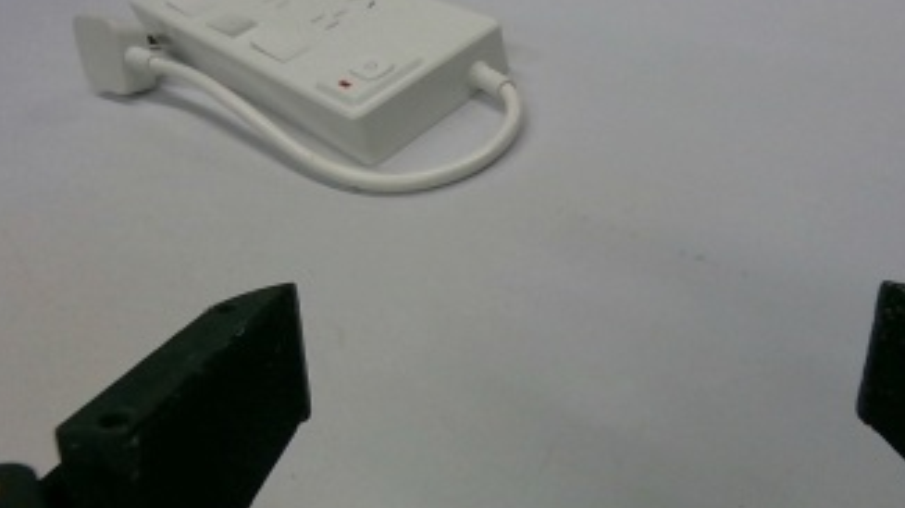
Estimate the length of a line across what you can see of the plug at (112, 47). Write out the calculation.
True span: about 3.4 cm
Opposite edges: (109, 21), (119, 93)
Apparent span = sqrt((119 - 109)^2 + (93 - 21)^2) = 73 px
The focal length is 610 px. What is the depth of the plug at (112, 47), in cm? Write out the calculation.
Depth = focal length * true span / apparent span = 610 * 3.4 / 73 = 28.4 cm
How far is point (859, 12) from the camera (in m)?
0.283
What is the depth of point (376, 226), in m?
0.224
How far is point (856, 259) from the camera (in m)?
0.187
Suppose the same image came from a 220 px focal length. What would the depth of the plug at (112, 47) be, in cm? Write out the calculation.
Depth = focal length * true span / apparent span = 220 * 3.4 / 73 = 10.2 cm
